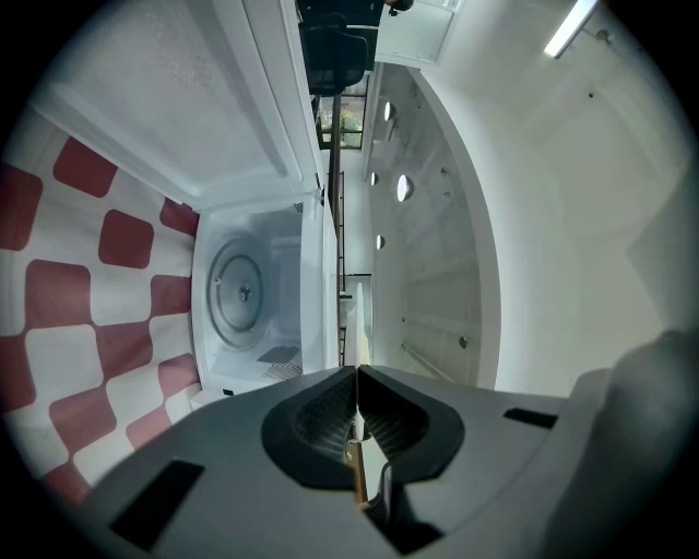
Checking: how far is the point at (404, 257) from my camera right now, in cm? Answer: About 542.1 cm
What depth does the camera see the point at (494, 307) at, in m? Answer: About 1.004 m
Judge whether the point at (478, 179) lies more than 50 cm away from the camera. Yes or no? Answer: Yes
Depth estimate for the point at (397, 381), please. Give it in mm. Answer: About 79 mm
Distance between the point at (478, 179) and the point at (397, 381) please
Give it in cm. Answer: About 169.5 cm
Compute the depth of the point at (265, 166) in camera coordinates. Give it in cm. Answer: About 15.9 cm
